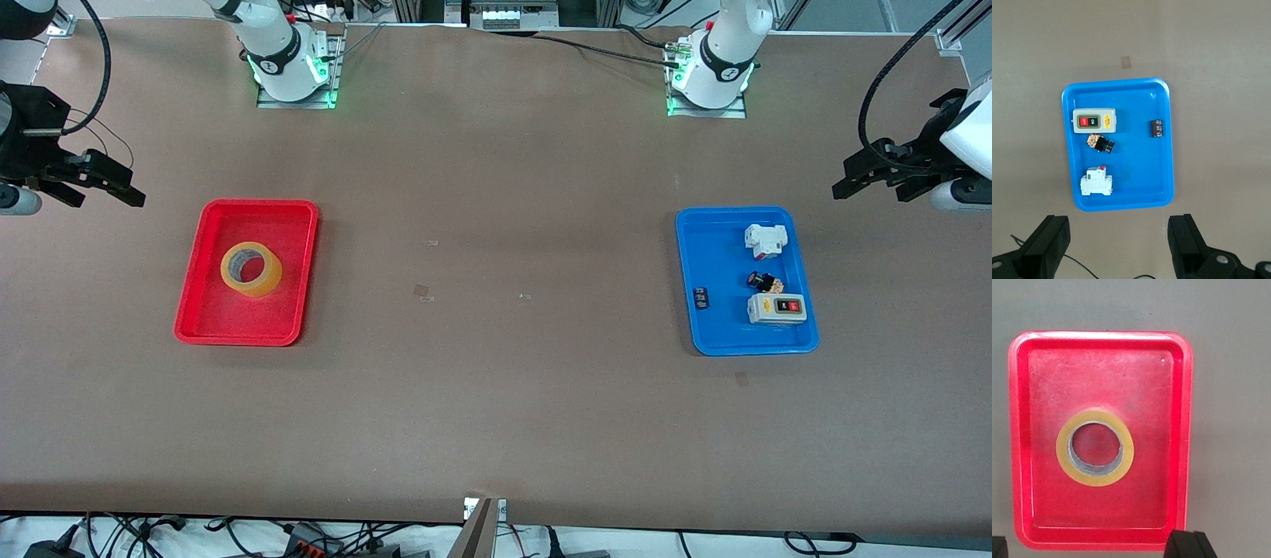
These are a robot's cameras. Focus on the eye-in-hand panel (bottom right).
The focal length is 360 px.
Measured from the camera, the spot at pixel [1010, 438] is 52.2 centimeters away.
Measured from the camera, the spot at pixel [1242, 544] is 59.0 centimeters away.
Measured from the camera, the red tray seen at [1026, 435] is 54.0 centimeters away.
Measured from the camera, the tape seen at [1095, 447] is 55.7 centimeters away.
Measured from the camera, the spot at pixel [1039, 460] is 55.5 centimeters away.
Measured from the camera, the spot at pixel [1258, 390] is 55.7 centimeters away.
